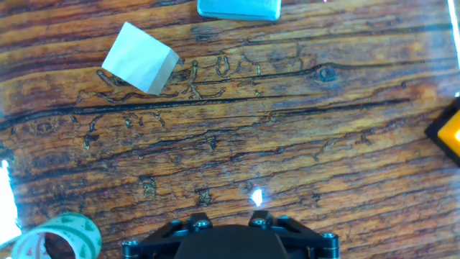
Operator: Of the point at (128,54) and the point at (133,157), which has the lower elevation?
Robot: The point at (133,157) is lower.
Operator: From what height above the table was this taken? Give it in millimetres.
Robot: It's 440 mm up.
